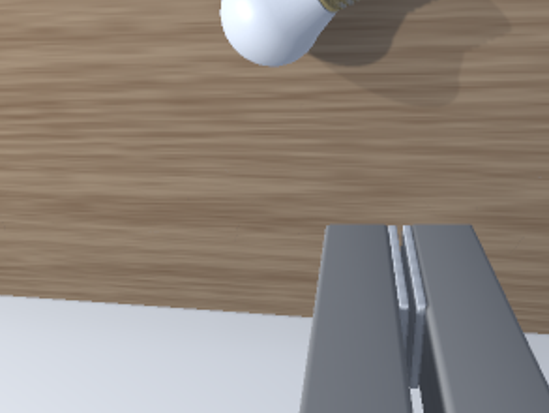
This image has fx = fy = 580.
the spot at pixel (154, 350) / the bulb at (295, 0) distance: 0.382 m
the spot at pixel (272, 380) / the spot at pixel (310, 237) distance: 0.147 m
the spot at pixel (178, 273) / the spot at pixel (90, 355) distance: 0.135 m
the spot at pixel (338, 0) / the spot at pixel (0, 109) distance: 0.260 m
farther from lens, the bulb at (295, 0) or the spot at pixel (272, 380): The spot at pixel (272, 380)
camera-to-spot at pixel (310, 237) distance: 0.425 m
deeper of the spot at pixel (338, 0) and the spot at pixel (178, 273): The spot at pixel (178, 273)
camera-to-spot at pixel (90, 355) distance: 0.557 m
